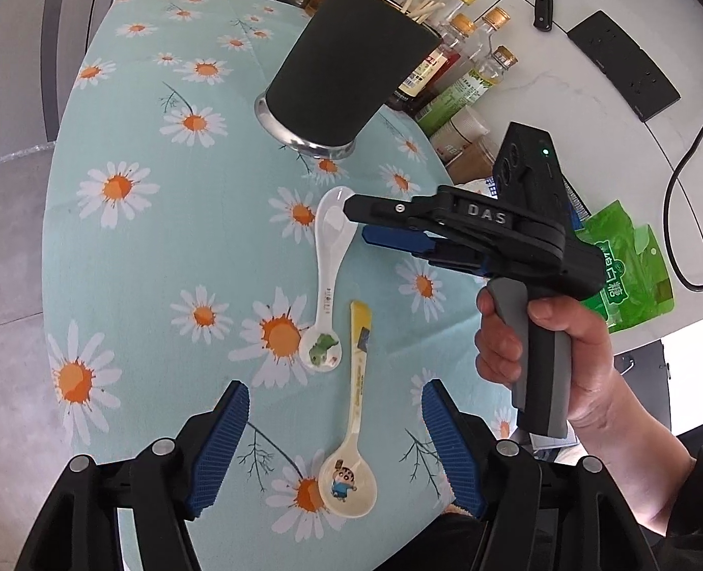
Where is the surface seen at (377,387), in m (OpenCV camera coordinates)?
(0.020, 0.075, 0.226)

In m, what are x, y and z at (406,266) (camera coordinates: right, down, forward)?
(0.053, -0.018, 0.298)

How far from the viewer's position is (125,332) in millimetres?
145

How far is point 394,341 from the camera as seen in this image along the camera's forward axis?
252 millimetres

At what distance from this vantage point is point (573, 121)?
0.32 meters

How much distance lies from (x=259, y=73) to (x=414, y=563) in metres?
0.52

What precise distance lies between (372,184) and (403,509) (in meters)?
0.30

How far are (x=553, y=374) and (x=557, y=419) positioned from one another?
0.100 ft

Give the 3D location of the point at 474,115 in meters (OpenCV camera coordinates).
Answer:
(0.177, -0.246, 0.381)

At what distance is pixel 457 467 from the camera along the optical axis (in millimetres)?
78

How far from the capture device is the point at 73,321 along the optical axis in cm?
12.7

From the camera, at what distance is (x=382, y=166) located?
349 mm

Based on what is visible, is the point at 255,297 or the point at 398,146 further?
the point at 398,146

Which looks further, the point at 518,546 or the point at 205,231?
the point at 205,231

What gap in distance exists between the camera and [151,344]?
151 millimetres

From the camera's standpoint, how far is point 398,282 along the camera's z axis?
0.927ft

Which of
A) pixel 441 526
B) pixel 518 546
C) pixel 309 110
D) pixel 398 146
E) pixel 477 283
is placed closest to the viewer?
pixel 518 546

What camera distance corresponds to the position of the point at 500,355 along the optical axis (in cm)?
18.7

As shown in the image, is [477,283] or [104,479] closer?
[104,479]

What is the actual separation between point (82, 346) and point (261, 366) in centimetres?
11.3

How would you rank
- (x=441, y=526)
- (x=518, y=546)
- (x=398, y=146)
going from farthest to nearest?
(x=398, y=146)
(x=441, y=526)
(x=518, y=546)

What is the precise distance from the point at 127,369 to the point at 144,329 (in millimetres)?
26
